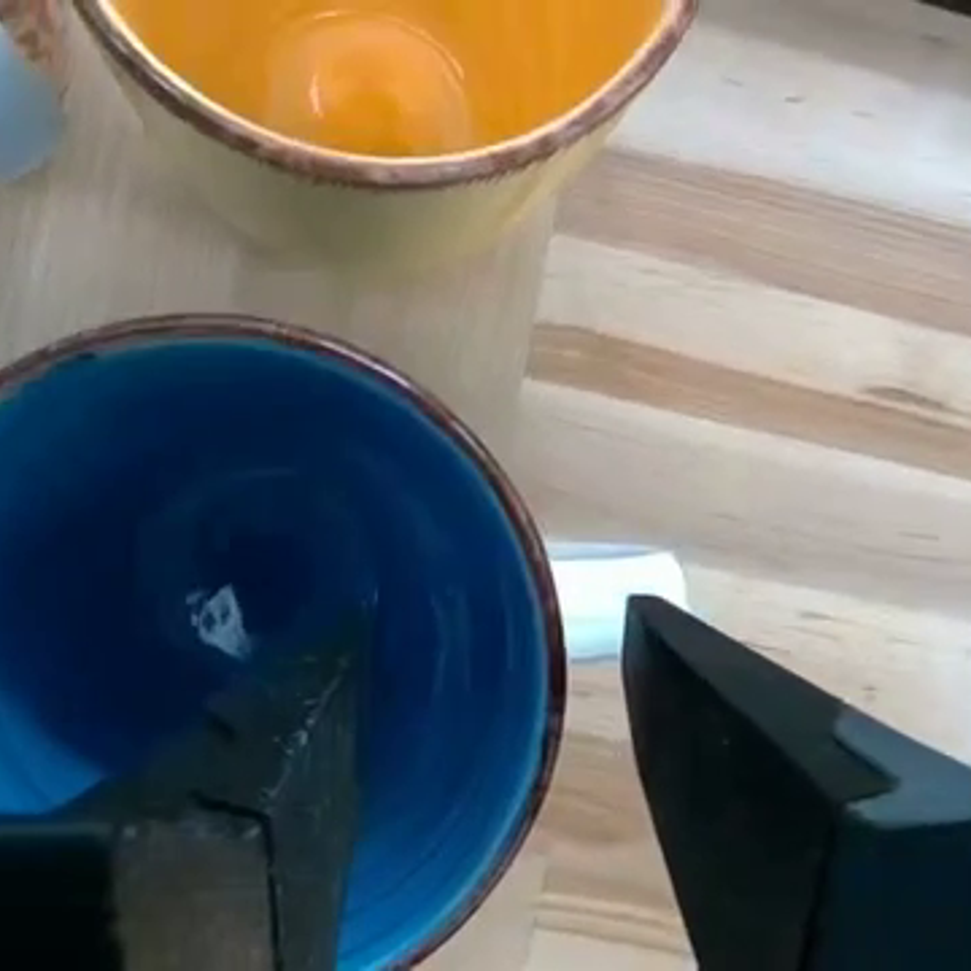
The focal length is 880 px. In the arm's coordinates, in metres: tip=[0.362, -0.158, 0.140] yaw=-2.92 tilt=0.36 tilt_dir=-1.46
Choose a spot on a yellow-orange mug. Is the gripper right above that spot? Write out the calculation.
Yellow-orange mug: pixel (381, 98)
Where the gripper would land: (498, 632)
Offset right in the image: about -0.016 m
Offset up in the image: about 0.112 m
Image right, in the arm's axes = (cos(yaw), sin(yaw)) = (cos(-2.92), sin(-2.92)) = (-0.976, -0.220)
Image up, in the arm's axes = (-sin(yaw), cos(yaw)) = (0.220, -0.976)
Move = offset right * image right + offset up * image up = -0.016 * (-0.976, -0.220) + 0.112 * (0.220, -0.976) = (0.040, -0.106) m
New position = tip + move = (0.362, -0.158) + (0.040, -0.106) = (0.402, -0.264) m
Length of the move = sqrt(0.040^2 + (-0.106)^2) = 0.113 m
Lined up (within 0.02 m)? 0.113 >= 0.02, so no
